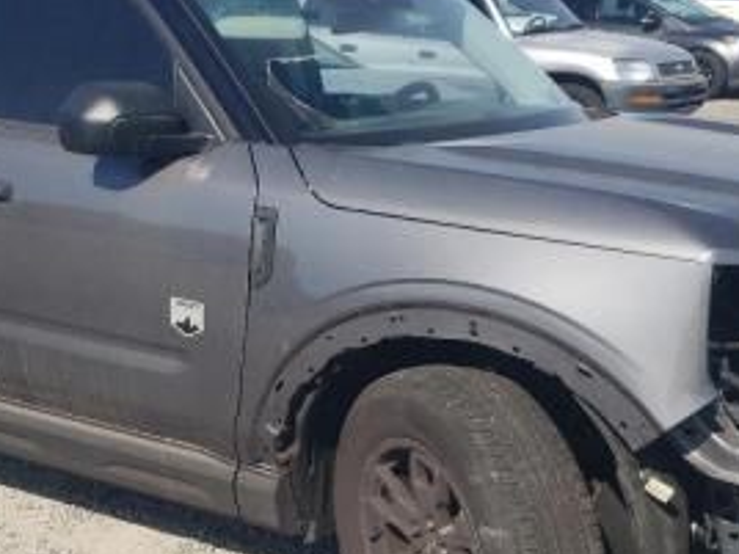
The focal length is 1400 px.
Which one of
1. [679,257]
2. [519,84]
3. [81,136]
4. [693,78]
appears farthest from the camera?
[693,78]

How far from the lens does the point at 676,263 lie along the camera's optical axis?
2965mm

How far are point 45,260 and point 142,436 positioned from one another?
0.57 m

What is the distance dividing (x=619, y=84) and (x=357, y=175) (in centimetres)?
924

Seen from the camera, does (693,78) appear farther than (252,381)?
Yes

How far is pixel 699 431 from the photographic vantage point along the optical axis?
120 inches

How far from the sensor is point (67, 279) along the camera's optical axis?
153 inches

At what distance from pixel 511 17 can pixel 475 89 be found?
9388mm

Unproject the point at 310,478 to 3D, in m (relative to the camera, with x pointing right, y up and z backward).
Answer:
(-0.16, -0.53, -3.69)

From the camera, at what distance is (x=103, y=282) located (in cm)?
381

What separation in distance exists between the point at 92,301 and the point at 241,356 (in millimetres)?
525

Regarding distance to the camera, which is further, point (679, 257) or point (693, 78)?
point (693, 78)

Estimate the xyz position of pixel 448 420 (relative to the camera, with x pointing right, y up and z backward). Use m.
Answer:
(0.18, -0.33, -3.26)

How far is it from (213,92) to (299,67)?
316mm

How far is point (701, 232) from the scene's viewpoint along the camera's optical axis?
299 cm

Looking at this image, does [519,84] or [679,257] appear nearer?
[679,257]

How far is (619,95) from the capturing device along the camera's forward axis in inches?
484

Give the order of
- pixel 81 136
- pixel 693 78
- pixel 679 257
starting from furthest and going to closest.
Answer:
pixel 693 78, pixel 81 136, pixel 679 257

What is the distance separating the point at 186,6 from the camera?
3.85 metres

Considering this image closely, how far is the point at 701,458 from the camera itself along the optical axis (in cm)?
302

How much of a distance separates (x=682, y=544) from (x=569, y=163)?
3.21ft

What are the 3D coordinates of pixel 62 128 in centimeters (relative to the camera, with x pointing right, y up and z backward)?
(-79, 38, -361)

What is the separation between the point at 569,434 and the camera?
3396mm
